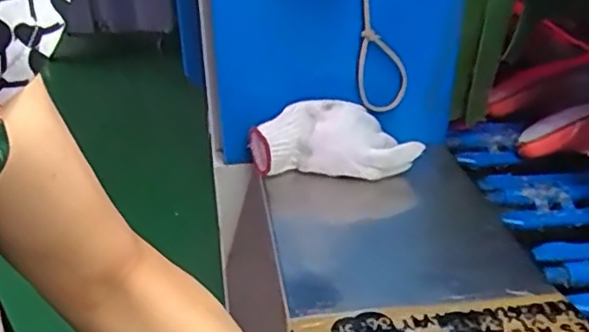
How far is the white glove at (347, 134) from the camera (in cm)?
71.8
